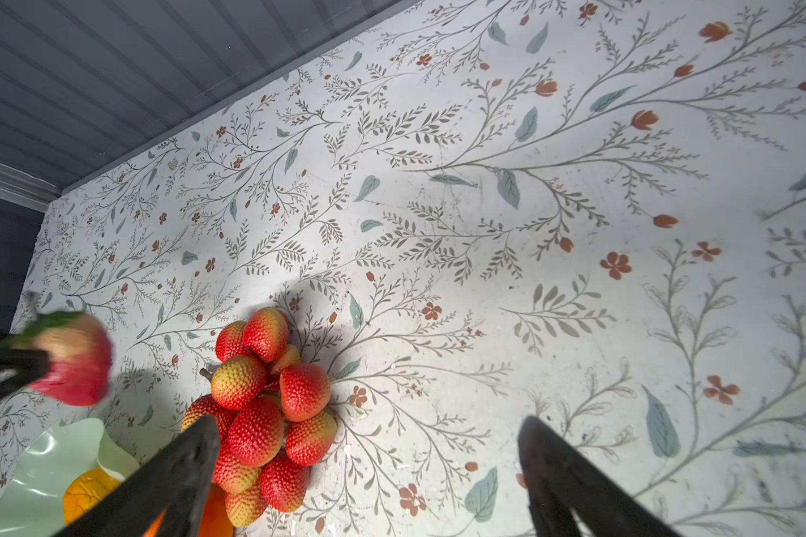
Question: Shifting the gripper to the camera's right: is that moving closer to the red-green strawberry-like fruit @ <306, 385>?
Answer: no

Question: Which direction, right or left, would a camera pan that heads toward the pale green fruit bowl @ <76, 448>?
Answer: left

